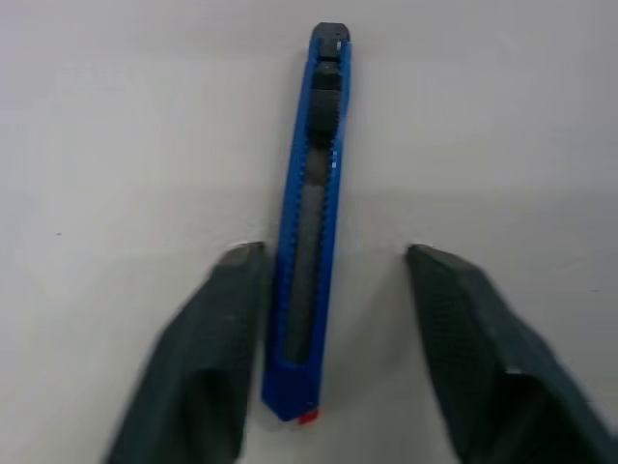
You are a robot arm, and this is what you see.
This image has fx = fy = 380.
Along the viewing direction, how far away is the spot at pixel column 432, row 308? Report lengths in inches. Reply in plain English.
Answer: The depth of the spot at pixel column 432, row 308 is 3.5 inches.
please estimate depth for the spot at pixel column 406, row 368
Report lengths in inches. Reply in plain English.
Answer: The depth of the spot at pixel column 406, row 368 is 3.7 inches.
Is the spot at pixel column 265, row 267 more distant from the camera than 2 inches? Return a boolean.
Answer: True
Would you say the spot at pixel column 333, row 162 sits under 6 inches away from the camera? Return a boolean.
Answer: True
